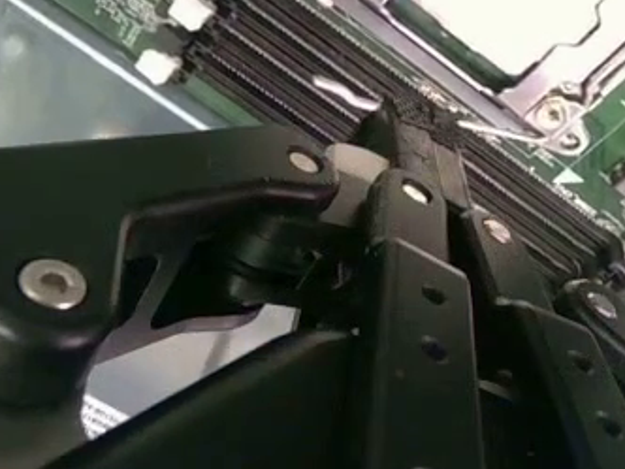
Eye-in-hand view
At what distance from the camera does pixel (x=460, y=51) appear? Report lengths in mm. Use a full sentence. The depth of pixel (x=460, y=51) is 195 millimetres.
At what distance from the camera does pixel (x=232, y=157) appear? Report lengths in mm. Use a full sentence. The depth of pixel (x=232, y=157) is 103 millimetres.
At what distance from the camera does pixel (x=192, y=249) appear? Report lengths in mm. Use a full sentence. The depth of pixel (x=192, y=249) is 108 millimetres.
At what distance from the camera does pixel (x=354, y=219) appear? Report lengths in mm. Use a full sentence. The depth of pixel (x=354, y=219) is 116 millimetres.
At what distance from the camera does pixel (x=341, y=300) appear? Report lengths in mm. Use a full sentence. The depth of pixel (x=341, y=300) is 103 millimetres.
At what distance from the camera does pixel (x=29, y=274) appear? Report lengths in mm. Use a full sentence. The depth of pixel (x=29, y=274) is 72 millimetres.
